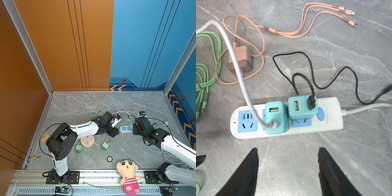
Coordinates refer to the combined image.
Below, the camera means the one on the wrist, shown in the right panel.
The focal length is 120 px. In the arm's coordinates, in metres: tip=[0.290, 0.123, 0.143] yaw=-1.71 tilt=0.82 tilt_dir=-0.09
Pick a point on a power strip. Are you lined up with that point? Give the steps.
Power strip: pixel (330, 110)
Spot straight below the gripper: (293, 142)
Offset right in the picture ≈ 0.064 m
Offset up in the picture ≈ 0.048 m
Picture right, in the arm's axes = (cos(yaw), sin(yaw)) = (cos(-1.71), sin(-1.71)) = (-0.139, -0.990)
Picture up, in the arm's axes = (-sin(yaw), cos(yaw)) = (0.990, -0.139)
Move = offset right × picture right + offset up × picture up = 0.064 × (-0.139, -0.990) + 0.048 × (0.990, -0.139) = (0.039, -0.070) m
Goal = tip + move = (0.290, 0.123) + (0.039, -0.070) = (0.329, 0.053) m
Length of the move = √(0.039² + (-0.070)²) = 0.080 m
Lined up (within 0.02 m)? 0.080 ≥ 0.02, so no
